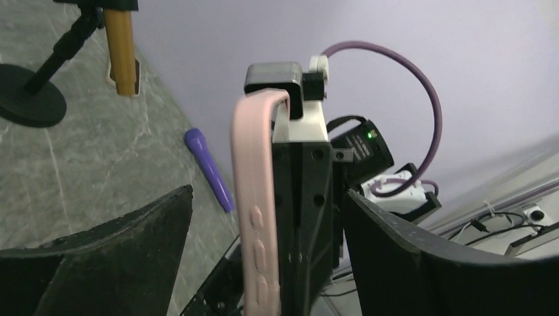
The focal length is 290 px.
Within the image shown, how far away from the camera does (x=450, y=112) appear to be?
744 mm

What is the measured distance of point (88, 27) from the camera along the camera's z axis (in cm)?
38.0

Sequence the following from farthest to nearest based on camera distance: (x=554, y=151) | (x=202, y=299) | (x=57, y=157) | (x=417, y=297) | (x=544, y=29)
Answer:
(x=554, y=151) > (x=544, y=29) > (x=202, y=299) > (x=57, y=157) > (x=417, y=297)

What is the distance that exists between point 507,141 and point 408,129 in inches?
10.38

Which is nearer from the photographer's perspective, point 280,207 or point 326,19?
point 280,207

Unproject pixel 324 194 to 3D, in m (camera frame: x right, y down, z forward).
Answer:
(0.031, 0.024, 0.193)

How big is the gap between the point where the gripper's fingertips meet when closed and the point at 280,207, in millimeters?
42

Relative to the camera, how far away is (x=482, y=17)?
0.68m

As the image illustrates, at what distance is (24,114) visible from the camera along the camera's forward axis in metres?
0.41

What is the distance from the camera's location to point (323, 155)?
0.661 feet

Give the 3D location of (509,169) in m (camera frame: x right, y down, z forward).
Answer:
(0.630, 0.027, 0.766)

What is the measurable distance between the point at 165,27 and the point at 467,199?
0.99 metres

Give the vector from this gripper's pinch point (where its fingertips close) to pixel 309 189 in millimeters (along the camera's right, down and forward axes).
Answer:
(27, 3, 45)

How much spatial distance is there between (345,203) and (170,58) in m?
0.83

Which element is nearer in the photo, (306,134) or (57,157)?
(306,134)

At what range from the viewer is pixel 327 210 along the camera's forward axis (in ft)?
0.67

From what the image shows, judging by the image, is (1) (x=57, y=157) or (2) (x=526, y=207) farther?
(2) (x=526, y=207)

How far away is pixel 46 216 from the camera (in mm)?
374

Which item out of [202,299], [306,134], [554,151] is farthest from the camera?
[554,151]

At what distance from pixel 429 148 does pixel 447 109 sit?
0.11 metres

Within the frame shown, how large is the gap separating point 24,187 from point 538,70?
1060 millimetres

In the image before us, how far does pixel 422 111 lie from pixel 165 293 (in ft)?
2.57

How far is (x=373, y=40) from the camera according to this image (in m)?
0.72

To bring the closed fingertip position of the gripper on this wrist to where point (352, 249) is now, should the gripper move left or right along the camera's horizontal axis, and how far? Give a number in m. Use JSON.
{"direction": "right", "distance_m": 0.040}

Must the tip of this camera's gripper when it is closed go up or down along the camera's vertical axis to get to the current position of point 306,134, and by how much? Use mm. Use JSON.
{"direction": "up", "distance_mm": 37}

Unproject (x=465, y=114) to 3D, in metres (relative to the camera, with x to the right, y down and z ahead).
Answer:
(0.491, -0.120, 0.741)

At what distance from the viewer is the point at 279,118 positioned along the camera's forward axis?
0.702 ft
